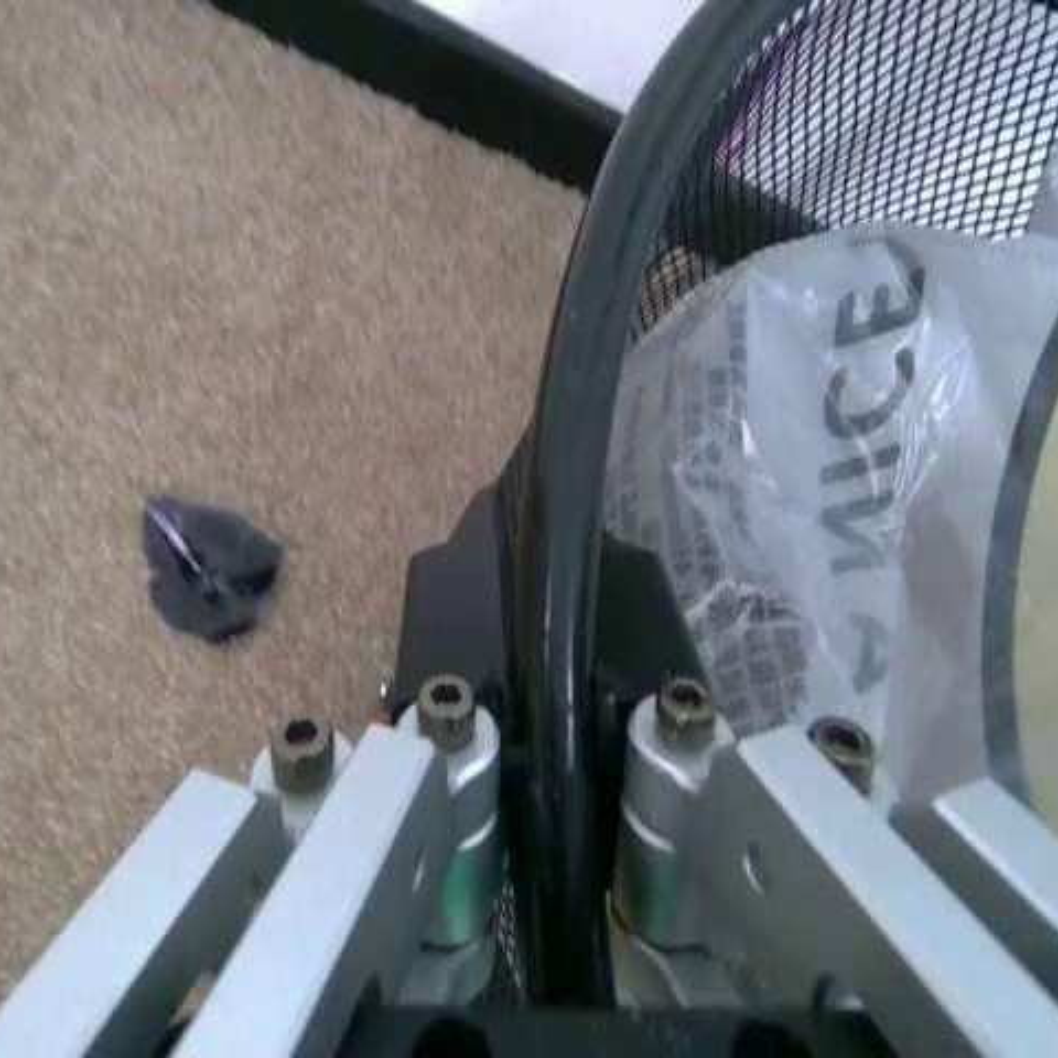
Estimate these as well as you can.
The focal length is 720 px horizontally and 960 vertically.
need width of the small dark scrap About 57 millimeters
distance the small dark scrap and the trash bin About 264 millimeters
